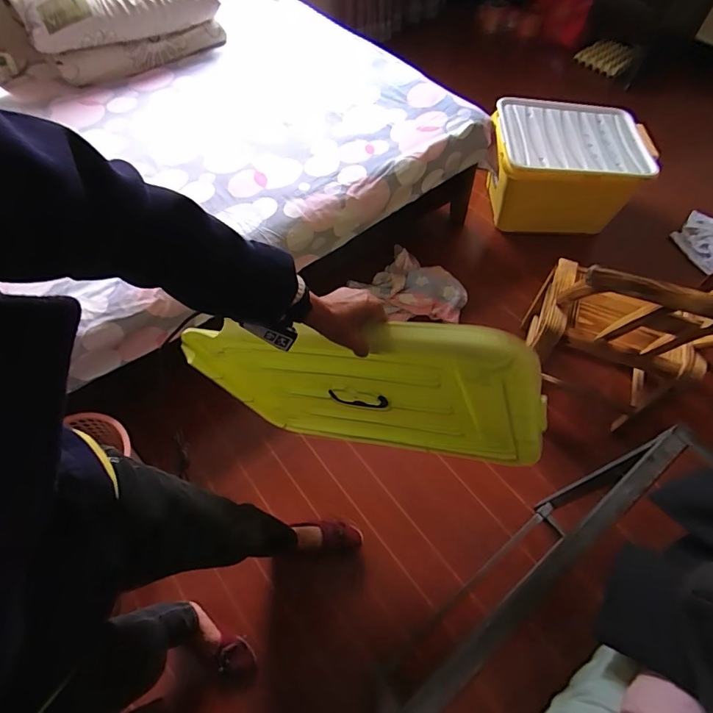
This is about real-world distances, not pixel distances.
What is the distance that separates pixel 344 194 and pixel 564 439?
98.3 cm

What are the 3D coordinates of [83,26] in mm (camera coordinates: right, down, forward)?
(-826, -997, 1308)

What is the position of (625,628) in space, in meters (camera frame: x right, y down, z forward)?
(0.268, 0.271, 0.432)

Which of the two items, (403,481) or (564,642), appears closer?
(564,642)

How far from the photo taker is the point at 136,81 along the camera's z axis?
55.90 inches

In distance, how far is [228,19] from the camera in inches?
63.68

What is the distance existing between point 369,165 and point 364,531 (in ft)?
3.423

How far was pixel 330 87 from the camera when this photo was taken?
158.9 cm

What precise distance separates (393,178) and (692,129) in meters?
1.332

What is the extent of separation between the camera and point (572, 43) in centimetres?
205.2

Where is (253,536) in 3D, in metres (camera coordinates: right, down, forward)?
(-0.180, 0.313, 0.752)

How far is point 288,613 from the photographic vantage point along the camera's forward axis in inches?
44.39

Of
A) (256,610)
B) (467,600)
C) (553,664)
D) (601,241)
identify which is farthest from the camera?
(601,241)

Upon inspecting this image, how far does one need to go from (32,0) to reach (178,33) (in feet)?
1.305

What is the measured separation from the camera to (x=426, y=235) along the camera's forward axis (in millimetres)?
1637

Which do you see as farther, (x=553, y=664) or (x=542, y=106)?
(x=542, y=106)

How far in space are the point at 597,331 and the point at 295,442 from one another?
0.863 m

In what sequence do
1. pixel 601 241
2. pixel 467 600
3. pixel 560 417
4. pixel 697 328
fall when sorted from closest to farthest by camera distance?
pixel 697 328 → pixel 467 600 → pixel 560 417 → pixel 601 241

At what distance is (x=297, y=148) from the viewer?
4.342 ft

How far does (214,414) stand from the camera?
1302mm

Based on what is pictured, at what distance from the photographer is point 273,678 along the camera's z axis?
1067 millimetres

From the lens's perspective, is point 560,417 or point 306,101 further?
point 306,101

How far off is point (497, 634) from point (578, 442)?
0.895m
